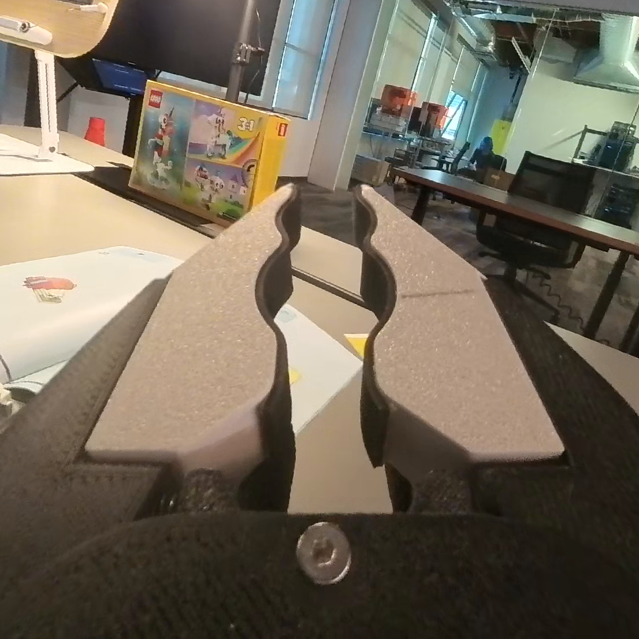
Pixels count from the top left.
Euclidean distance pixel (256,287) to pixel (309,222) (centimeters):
381.5
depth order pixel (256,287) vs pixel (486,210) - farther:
pixel (486,210)
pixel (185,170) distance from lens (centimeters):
54.9
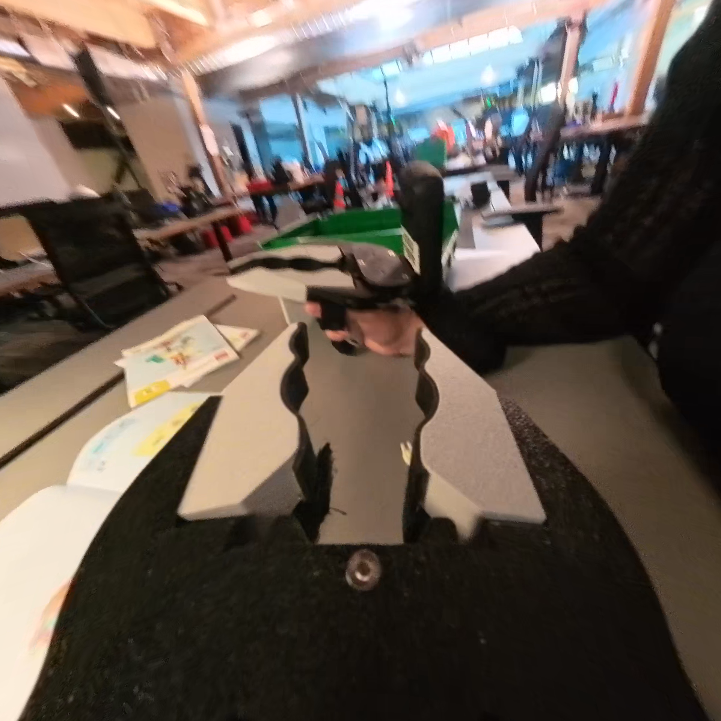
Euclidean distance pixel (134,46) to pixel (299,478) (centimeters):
791.4
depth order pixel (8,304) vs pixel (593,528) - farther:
pixel (8,304)
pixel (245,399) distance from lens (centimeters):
9.0
